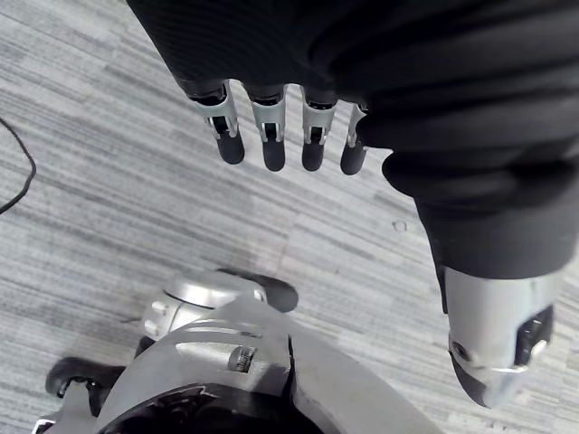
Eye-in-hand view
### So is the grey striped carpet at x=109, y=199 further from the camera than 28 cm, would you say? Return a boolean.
True

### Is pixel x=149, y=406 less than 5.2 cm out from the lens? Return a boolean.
False

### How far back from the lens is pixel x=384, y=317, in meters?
Approximately 0.624 m

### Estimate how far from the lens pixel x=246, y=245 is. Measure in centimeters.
Approximately 55.7 cm

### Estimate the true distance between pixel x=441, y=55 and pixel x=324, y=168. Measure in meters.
Approximately 0.565 m

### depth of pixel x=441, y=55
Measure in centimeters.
Approximately 5.1 cm

